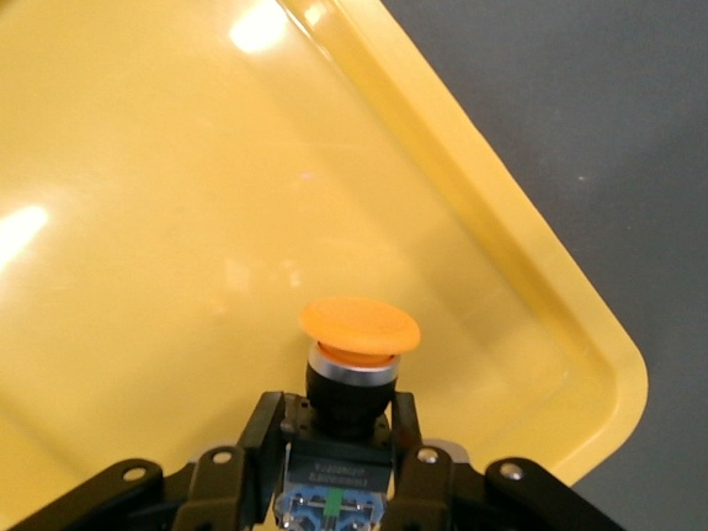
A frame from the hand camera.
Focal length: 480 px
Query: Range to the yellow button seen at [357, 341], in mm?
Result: 140 mm.
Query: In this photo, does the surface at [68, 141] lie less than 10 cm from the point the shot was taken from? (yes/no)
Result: No.
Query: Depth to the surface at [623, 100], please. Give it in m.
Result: 0.216 m.
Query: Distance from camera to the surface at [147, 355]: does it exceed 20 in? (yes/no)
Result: No.
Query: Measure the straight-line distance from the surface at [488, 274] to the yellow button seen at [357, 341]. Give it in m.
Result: 0.107 m.
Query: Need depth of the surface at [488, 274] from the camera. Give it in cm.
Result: 22.5 cm.
